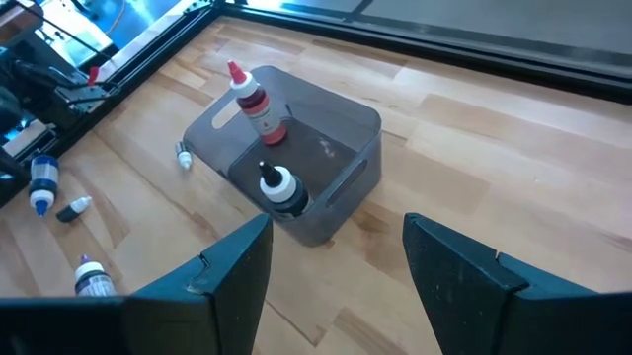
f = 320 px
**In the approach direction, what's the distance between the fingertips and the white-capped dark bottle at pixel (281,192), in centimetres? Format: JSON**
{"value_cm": 14.3}

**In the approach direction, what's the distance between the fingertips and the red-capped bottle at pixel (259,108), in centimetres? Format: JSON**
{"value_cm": 27.9}

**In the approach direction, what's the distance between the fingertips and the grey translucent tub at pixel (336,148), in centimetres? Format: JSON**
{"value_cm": 28.2}

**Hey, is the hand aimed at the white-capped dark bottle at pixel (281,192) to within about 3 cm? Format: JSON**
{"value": false}

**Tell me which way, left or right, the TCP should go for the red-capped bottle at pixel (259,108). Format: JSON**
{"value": "left"}

